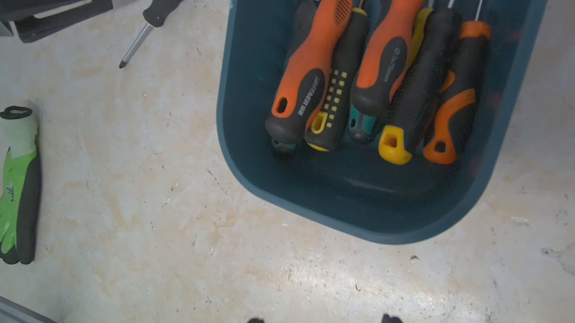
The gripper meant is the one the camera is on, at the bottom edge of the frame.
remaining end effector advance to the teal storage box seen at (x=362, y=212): 7.8 centimeters.
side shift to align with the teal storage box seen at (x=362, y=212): Right 2.2 centimeters.
